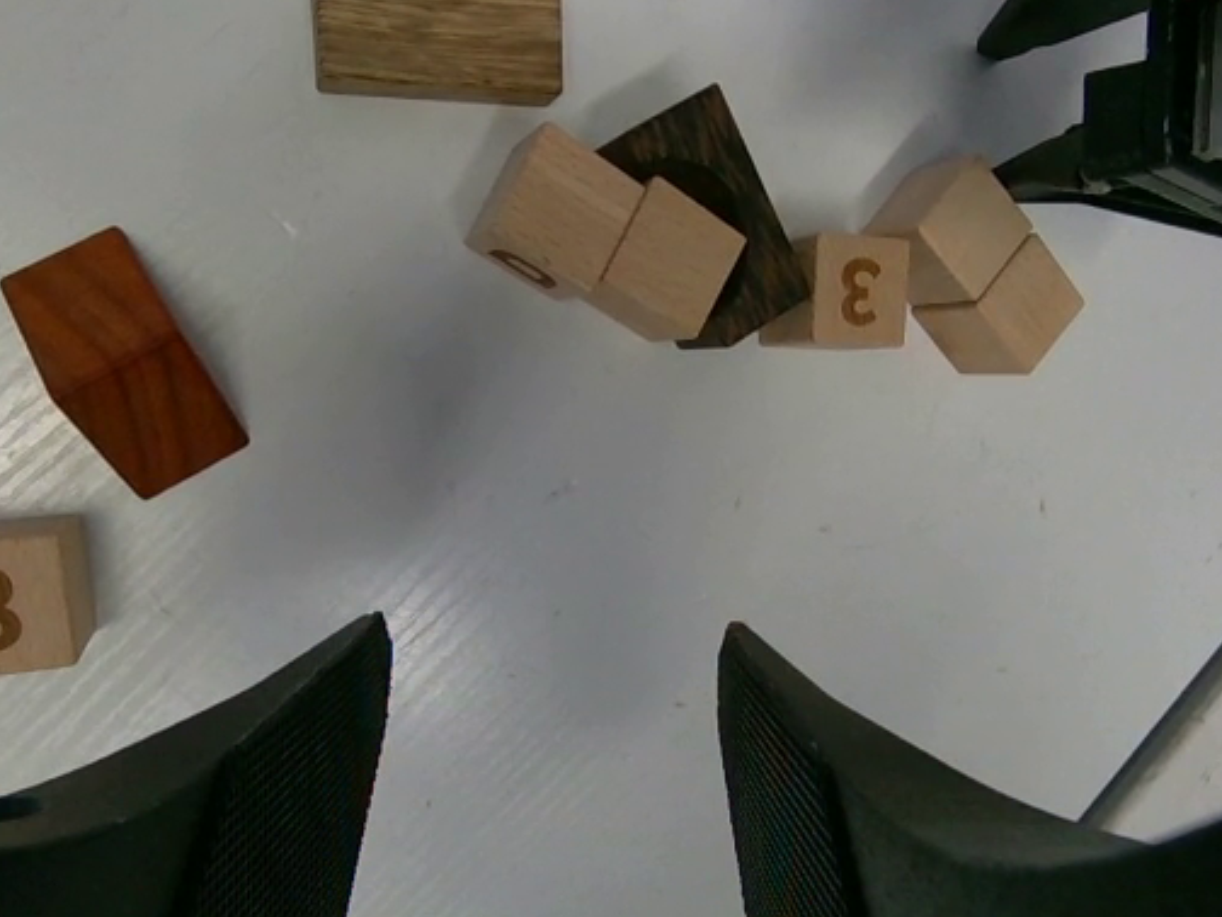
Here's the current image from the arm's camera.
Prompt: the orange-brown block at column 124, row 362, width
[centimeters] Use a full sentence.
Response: The breadth of the orange-brown block at column 124, row 362 is about 2.9 centimeters.

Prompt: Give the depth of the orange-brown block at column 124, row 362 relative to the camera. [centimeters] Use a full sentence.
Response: From the lens, the orange-brown block at column 124, row 362 is about 20.0 centimeters away.

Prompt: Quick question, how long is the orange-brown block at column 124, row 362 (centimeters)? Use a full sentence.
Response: In real life, the orange-brown block at column 124, row 362 is about 5.7 centimeters long.

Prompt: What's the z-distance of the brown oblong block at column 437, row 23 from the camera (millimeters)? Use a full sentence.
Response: From where the picture was taken, the brown oblong block at column 437, row 23 is about 224 millimeters away.

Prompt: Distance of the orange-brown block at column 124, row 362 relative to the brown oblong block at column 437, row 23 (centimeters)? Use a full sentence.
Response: The direct distance between the brown oblong block at column 437, row 23 and the orange-brown block at column 124, row 362 works out to 10.8 centimeters.

